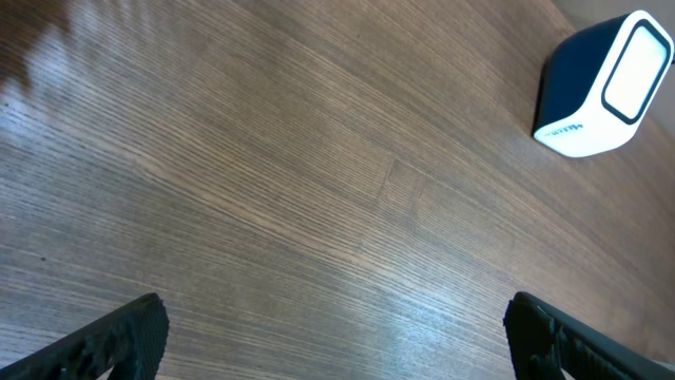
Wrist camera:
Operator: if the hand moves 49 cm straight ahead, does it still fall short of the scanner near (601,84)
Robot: no
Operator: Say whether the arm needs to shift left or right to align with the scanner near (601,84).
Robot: right
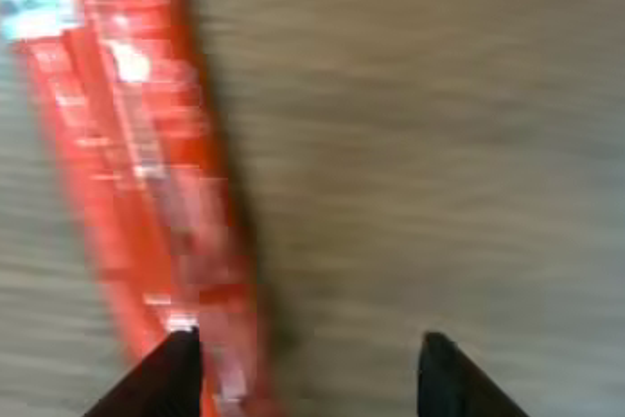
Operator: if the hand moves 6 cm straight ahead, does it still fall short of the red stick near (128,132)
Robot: no
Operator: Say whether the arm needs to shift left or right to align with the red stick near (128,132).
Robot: left
